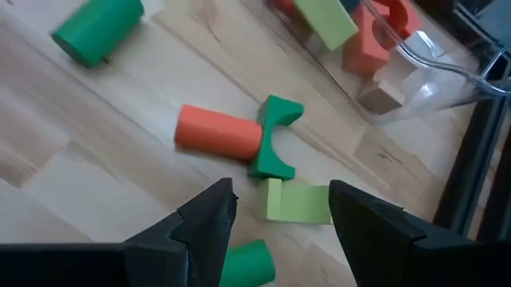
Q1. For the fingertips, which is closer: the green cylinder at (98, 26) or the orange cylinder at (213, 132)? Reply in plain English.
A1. Go with the orange cylinder.

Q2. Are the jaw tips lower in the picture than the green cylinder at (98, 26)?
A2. Yes.

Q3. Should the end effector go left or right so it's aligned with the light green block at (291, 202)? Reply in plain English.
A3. Right, I think.

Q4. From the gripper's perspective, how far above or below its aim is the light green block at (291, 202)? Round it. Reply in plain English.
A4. That's 0.05 meters down, gripper frame.

